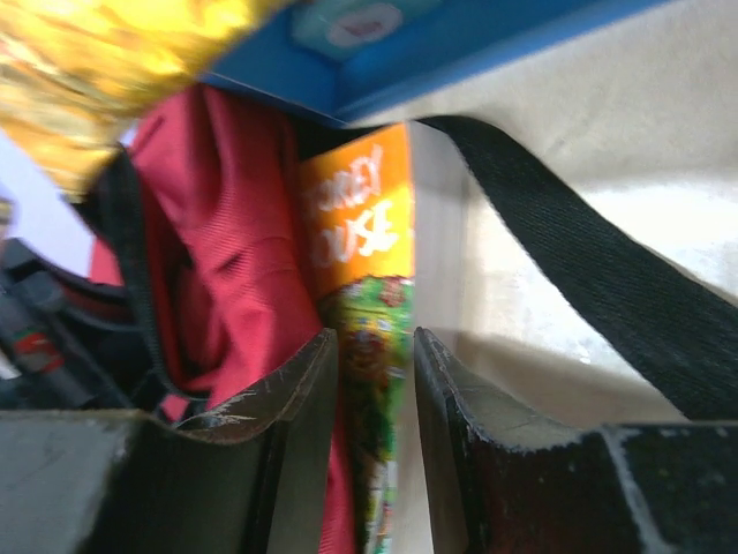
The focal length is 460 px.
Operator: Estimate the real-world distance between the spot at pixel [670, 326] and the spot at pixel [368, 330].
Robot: about 9.5 centimeters
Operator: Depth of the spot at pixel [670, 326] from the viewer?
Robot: about 11.2 centimeters
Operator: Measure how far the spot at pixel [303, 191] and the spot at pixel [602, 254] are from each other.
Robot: about 12.6 centimeters
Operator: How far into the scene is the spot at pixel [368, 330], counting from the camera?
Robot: about 16.8 centimeters
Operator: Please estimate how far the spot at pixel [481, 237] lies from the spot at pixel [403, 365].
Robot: about 5.2 centimeters
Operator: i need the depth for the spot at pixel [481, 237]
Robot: about 15.8 centimeters
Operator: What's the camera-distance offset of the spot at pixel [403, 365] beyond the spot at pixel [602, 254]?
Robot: about 3.0 centimeters
